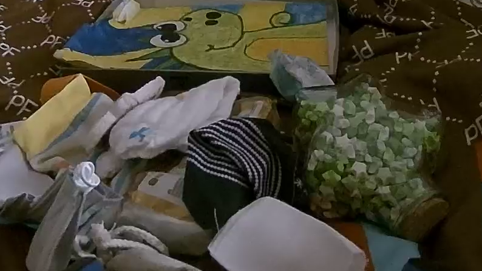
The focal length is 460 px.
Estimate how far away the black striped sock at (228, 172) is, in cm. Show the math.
Actual size ~ 10.9 cm
Endpoints: (183, 189), (289, 150)
Apparent size = sqrt((289 - 183)**2 + (189 - 150)**2) = 113 px
Depth = focal length * actual size / apparent size = 460 * 10.9 / 113 = 44.4 cm
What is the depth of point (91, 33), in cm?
69.3
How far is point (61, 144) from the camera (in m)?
0.453
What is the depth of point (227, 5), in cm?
79.3
